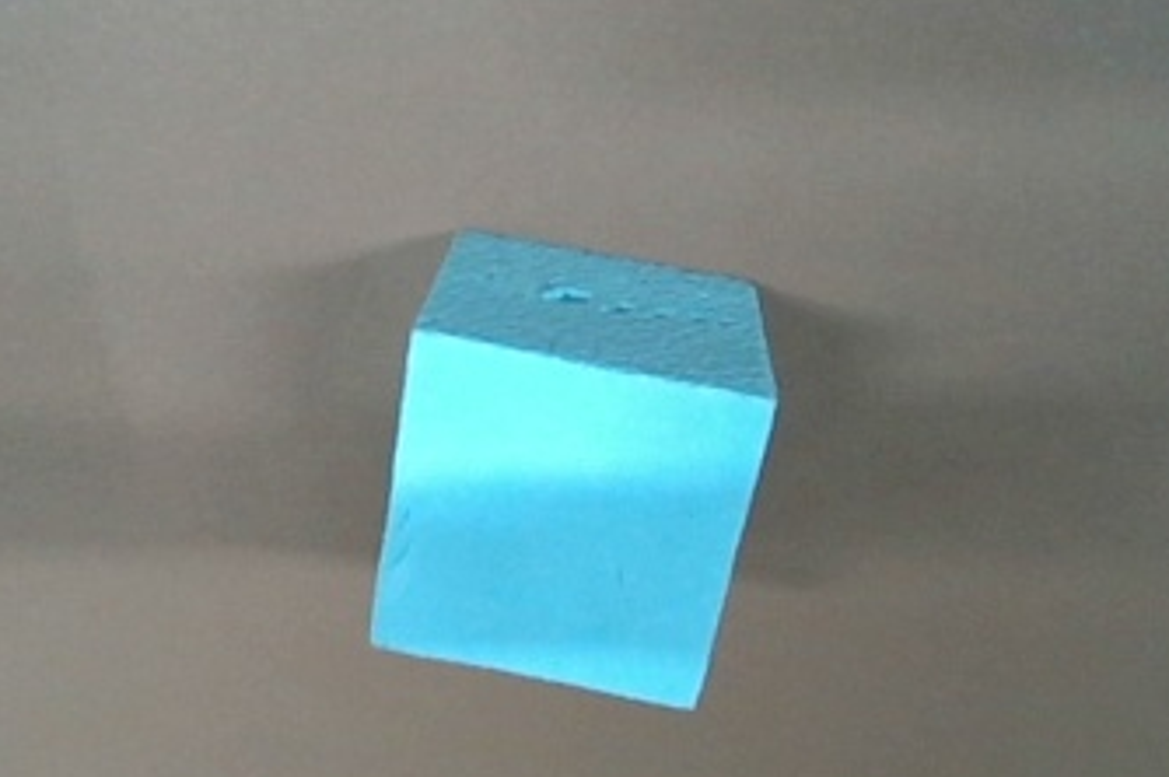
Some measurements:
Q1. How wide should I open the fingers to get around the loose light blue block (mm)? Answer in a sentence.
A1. Edge to edge, the loose light blue block spans 59 mm.

